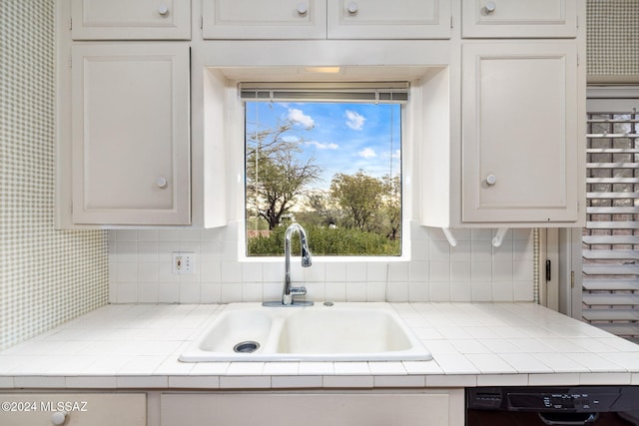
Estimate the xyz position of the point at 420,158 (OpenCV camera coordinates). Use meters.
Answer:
(0.51, -0.27, 1.59)

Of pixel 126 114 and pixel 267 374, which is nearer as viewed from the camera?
pixel 267 374

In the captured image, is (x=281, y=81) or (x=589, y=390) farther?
(x=281, y=81)

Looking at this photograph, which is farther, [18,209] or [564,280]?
[564,280]

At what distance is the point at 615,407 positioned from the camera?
0.95 metres

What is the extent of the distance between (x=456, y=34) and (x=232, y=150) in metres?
1.10

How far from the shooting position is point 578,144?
1.24m

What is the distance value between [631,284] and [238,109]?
2.12 metres

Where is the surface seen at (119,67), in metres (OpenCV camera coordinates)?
(-0.77, -0.56, 1.22)

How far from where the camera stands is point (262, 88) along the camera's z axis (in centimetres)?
162

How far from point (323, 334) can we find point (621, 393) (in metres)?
1.01

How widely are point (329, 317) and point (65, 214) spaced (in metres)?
1.17

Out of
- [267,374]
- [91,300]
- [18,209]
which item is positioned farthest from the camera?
[91,300]

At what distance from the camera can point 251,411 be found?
0.95 m

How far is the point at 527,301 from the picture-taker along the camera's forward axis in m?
1.60

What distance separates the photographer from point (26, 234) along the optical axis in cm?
116

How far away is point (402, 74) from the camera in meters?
1.42

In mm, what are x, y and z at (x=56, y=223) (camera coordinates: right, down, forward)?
(-1037, 43, 1260)

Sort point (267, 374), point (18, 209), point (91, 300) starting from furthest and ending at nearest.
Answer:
1. point (91, 300)
2. point (18, 209)
3. point (267, 374)

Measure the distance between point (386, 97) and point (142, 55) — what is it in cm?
110

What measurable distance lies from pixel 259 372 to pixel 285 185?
38.8 inches

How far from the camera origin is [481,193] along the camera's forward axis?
1.25 meters

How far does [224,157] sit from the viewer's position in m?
1.52
